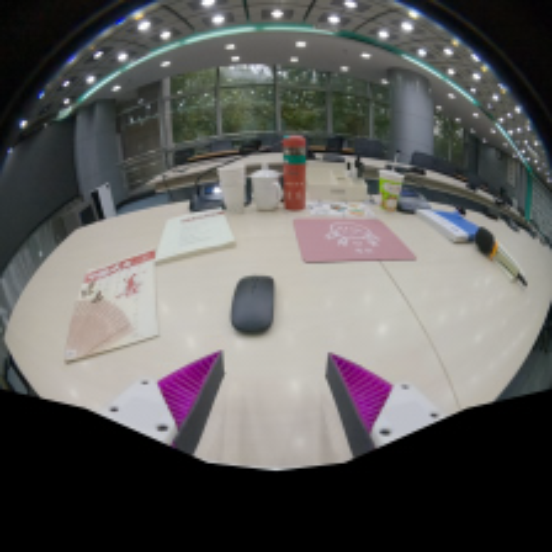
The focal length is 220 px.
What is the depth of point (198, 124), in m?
3.88
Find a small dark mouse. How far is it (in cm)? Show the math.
Pixel: (255, 296)
Edge pixels: (232, 304), (272, 304)
Apparent size = 272 - 232 = 40 px
True size ≈ 5.3 cm
Depth = focal length × true size / apparent size = 220 × 5.3 / 40 = 29.1 cm
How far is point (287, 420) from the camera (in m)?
0.18
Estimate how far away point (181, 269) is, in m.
0.39
